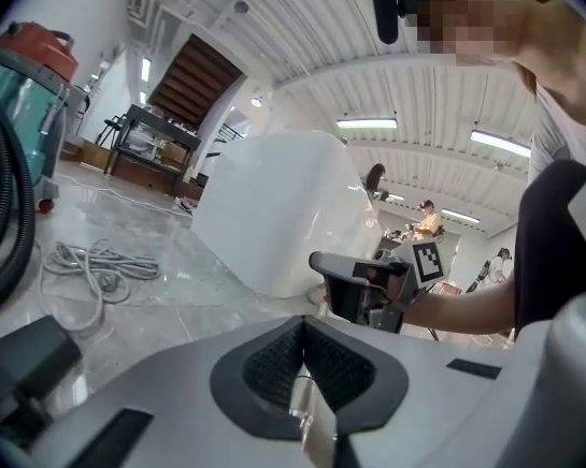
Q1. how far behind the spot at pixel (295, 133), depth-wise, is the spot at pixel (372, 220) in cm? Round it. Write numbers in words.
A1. Fifty-six centimetres.

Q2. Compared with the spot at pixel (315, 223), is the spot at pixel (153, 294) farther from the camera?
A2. No.

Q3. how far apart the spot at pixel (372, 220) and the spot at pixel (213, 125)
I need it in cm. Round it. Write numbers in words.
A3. Three hundred twenty-three centimetres.

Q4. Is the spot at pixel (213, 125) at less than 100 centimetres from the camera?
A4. No.

